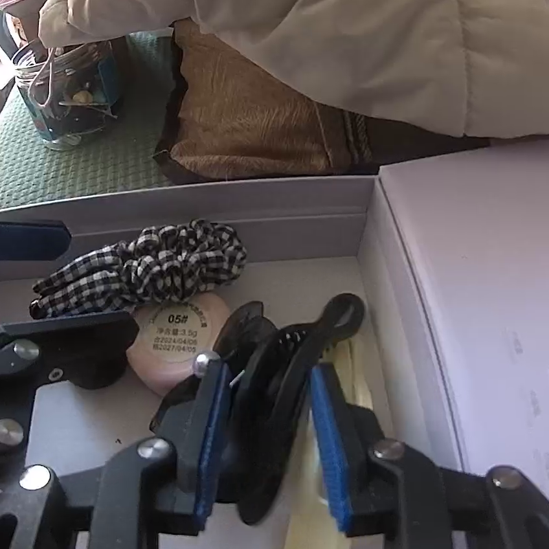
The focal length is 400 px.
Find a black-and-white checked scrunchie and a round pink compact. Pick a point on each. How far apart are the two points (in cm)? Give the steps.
Black-and-white checked scrunchie: at (155, 267), depth ≈ 15.2 cm
Round pink compact: at (174, 338), depth ≈ 15.9 cm
Gap across the image ≈ 3.0 cm
Depth gap = 15.9 - 15.2 = 0.7 cm
Distance = sqrt(gap across the image^2 + depth gap^2) = sqrt(3.0^2 + 0.7^2) = 3.1 cm
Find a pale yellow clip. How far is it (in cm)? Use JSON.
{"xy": [316, 546], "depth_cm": 10.3}
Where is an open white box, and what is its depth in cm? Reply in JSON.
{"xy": [206, 209], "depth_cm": 17.5}
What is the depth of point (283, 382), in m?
0.125
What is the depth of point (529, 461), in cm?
8.9
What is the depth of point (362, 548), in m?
0.127
